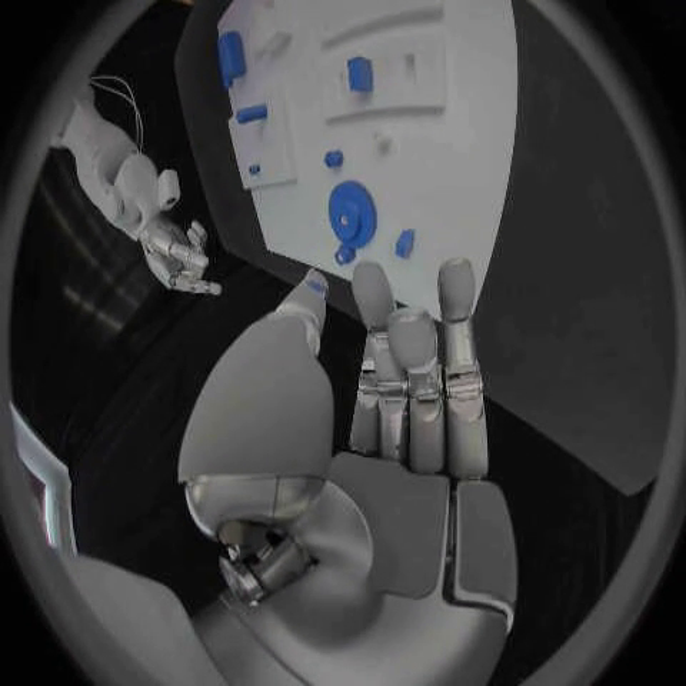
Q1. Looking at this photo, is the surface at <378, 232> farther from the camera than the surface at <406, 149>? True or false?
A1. True.

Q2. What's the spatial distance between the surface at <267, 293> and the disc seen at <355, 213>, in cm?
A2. 90.3

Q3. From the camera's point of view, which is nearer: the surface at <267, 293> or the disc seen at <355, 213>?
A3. disc seen at <355, 213>

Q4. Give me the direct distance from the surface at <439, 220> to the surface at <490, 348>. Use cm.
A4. 12.7

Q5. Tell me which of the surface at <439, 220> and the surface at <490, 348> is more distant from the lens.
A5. surface at <490, 348>

